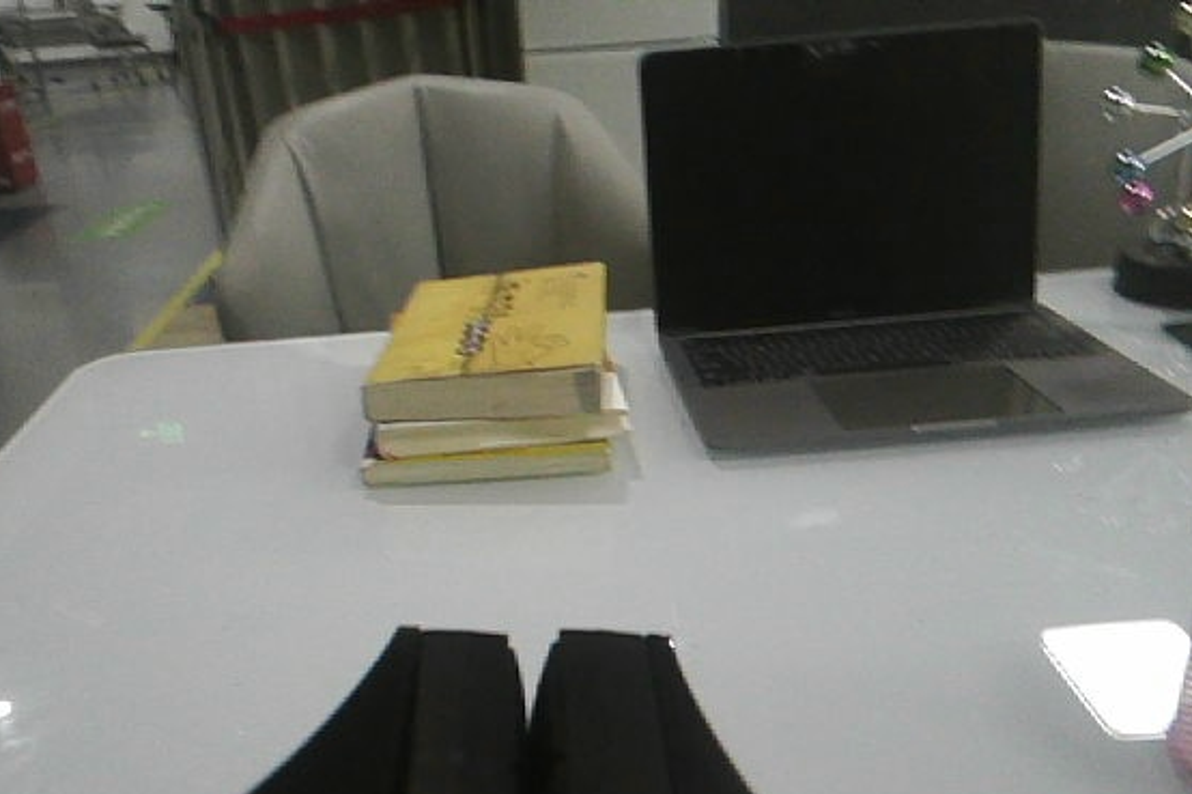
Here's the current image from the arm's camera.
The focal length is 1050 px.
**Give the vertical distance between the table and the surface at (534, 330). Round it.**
~3 in

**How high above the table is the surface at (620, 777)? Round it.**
~9 in

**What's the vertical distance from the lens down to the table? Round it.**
~11 in

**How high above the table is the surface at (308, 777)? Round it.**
~9 in

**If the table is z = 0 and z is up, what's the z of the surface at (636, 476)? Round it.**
~0 in

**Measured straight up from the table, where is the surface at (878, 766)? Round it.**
~0 in

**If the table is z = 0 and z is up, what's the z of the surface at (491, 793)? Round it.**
~9 in

